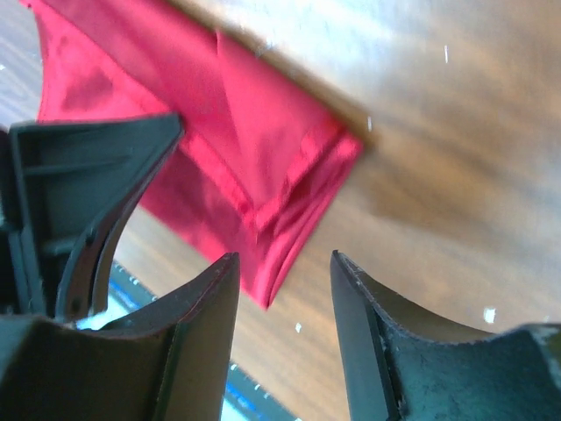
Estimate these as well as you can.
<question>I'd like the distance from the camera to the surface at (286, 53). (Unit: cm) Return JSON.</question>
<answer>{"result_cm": 14.4}</answer>
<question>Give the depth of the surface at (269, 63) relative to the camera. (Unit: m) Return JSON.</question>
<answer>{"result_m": 0.152}</answer>
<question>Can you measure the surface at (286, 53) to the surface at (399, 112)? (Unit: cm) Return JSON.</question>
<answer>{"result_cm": 5.4}</answer>
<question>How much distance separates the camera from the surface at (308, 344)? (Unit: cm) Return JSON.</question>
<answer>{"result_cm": 26.8}</answer>
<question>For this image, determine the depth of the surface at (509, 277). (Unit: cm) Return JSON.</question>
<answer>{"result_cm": 14.3}</answer>
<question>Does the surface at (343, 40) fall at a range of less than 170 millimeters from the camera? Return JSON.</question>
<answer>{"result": true}</answer>
